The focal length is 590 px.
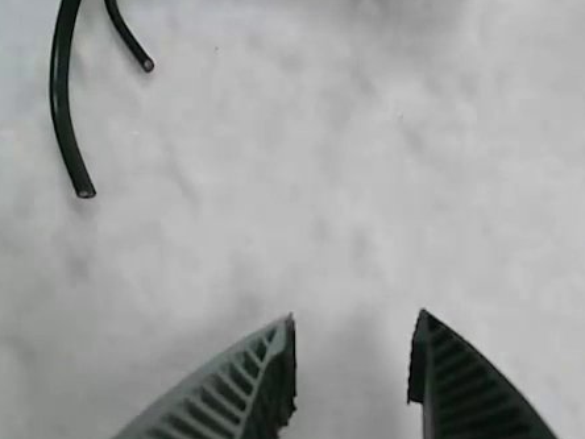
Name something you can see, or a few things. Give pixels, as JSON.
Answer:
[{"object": "curved black wire", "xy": [61, 53]}]

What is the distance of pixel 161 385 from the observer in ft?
0.500

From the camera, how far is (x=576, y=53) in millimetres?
141

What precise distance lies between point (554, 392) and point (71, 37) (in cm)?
16.0

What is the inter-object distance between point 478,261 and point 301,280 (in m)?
0.043

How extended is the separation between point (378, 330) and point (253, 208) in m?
0.045

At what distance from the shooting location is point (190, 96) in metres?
0.166

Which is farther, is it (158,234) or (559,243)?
(158,234)

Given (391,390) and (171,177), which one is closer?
(391,390)

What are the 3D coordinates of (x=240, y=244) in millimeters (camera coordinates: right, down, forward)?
(-13, 6, 154)

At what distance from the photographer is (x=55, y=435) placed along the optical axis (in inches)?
6.19

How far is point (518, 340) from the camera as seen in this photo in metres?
0.132

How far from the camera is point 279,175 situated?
0.155 metres

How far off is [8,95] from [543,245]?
155 millimetres

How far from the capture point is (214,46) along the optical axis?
167mm

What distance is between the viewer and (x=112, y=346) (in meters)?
0.158

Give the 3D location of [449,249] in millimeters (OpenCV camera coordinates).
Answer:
(38, 7, 140)
